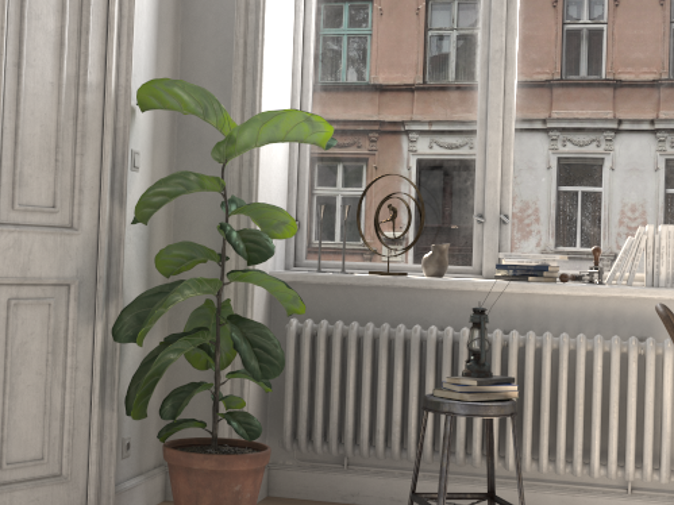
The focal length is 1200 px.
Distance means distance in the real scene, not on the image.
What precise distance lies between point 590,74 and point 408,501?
1923 mm

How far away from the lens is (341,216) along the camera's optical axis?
526 centimetres

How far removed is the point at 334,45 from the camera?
5.27 metres

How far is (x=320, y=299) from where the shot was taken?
5.03 metres

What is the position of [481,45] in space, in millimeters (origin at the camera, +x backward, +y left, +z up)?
(-5118, -613, 883)

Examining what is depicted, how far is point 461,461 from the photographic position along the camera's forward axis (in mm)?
4727

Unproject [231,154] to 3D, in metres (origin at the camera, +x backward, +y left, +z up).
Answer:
(-4.35, 0.38, 0.36)

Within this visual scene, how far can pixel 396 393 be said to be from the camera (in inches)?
188

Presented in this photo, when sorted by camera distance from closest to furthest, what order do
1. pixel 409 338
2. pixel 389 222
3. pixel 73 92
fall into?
pixel 73 92
pixel 409 338
pixel 389 222

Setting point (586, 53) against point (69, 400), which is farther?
point (586, 53)

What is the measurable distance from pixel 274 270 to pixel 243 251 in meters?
1.02

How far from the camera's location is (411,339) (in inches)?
188

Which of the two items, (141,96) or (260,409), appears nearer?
(141,96)

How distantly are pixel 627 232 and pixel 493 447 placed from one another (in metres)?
1.12

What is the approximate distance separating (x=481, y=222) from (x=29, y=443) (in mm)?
2131

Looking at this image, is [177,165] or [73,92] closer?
[73,92]

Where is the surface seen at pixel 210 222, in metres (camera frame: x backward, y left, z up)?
(-4.85, 0.52, 0.12)

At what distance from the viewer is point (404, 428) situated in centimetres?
495

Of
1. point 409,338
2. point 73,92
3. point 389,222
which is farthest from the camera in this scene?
point 389,222

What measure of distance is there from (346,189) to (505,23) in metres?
0.98

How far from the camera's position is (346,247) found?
525 cm

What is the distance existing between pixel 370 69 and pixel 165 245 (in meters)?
1.21

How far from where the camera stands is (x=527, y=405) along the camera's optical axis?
467 cm
